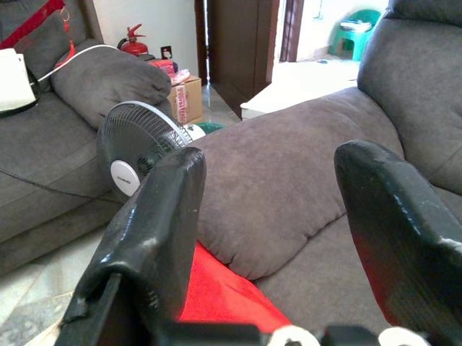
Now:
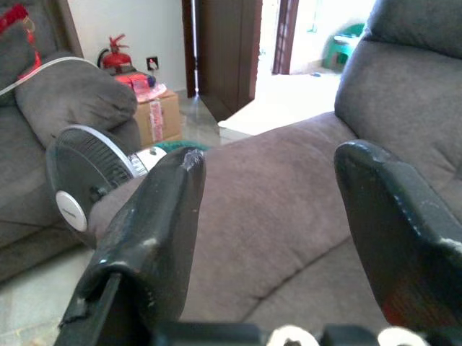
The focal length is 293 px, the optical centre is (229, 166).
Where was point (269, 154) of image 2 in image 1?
[308, 120]
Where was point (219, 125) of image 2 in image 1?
[242, 106]
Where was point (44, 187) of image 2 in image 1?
[93, 161]
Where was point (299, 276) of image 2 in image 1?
[340, 221]
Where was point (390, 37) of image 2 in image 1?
[412, 13]
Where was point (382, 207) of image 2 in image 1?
on the gripper
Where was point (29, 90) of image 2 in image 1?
[68, 75]
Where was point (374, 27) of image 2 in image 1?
[396, 5]
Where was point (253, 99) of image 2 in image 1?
[270, 82]
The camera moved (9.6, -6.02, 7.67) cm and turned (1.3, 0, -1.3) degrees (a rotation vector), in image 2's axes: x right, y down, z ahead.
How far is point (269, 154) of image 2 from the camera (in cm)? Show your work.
Same point in image 1: (308, 120)
Lens distortion: small
With the camera's turn undone = (308, 120) rotated by (-1.3, 0, 1.3) degrees = (309, 129)
Shift in x = 309 − 269 = 40 px
Pixels from centre = 309 − 229 = 80 px
Depth = (focal length × move right − pixels from centre × move ahead) ÷ shift = (293 × 9.6 − 80 × 7.67) ÷ 40 = (2812.8 − 613.6) ÷ 40 = 2199.2 ÷ 40 = 55.0 cm
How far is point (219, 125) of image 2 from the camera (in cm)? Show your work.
Same point in image 1: (242, 106)
Lens distortion: small
With the camera's turn undone = (242, 106) rotated by (-1.3, 0, 1.3) degrees = (243, 113)
Shift in x = 243 − 219 = 24 px
Pixels from centre = 243 − 229 = 14 px
Depth = (focal length × move right − pixels from centre × move ahead) ÷ shift = (293 × 9.6 − 14 × 7.67) ÷ 24 = (2812.8 − 107.38) ÷ 24 = 2705.42 ÷ 24 = 112.7 cm
